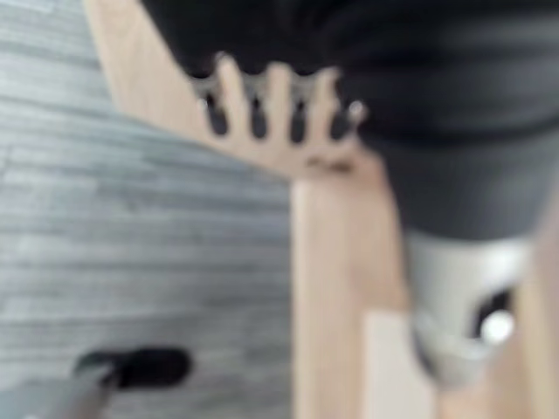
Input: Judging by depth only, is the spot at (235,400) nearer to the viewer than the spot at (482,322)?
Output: no
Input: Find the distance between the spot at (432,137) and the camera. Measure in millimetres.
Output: 62 mm
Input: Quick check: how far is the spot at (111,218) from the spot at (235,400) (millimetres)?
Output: 401 mm
